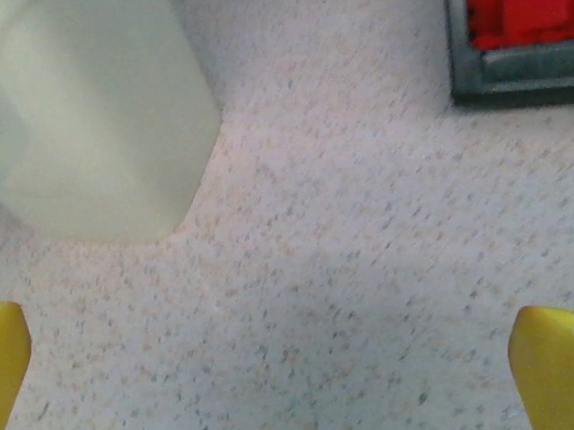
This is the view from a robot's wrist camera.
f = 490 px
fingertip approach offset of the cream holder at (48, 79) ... 13 centimeters
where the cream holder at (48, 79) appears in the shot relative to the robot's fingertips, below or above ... above
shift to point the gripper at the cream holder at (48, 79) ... 9 centimeters to the left, 1 centimeter up
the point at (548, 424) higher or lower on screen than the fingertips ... lower
